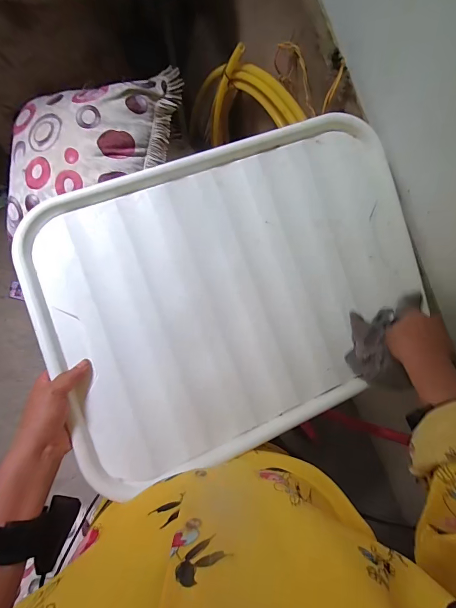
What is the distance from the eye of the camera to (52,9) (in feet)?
2.56

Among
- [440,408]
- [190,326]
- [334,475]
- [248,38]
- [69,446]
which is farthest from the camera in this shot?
[334,475]

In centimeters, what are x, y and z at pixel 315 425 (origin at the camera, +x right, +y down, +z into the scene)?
(29.8, 40.9, 110.5)

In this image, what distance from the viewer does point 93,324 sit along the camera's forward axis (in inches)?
17.41

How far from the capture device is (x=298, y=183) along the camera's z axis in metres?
0.50

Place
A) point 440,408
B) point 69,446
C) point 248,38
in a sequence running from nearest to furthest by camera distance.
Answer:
1. point 440,408
2. point 69,446
3. point 248,38

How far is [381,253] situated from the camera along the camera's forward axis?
514 mm

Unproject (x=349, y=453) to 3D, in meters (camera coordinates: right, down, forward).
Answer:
(0.392, 0.482, 1.050)

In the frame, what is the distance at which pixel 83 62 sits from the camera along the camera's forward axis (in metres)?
0.91

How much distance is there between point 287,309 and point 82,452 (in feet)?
1.06

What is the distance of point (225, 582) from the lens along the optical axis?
0.20 m

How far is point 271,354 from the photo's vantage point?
48.2cm

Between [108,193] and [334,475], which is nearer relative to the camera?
[108,193]

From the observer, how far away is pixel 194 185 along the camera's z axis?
0.48m

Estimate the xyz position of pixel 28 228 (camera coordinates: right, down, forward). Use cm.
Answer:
(-25.9, -9.8, 44.3)

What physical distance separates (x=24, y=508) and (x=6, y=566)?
47 mm

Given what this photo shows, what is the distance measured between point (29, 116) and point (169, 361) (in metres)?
0.73

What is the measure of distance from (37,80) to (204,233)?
2.546 feet

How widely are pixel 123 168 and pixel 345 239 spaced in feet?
1.75

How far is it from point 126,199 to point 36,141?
46.4cm

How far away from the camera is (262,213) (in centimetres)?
48.9

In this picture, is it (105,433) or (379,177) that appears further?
(379,177)

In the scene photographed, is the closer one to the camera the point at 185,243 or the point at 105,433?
the point at 105,433
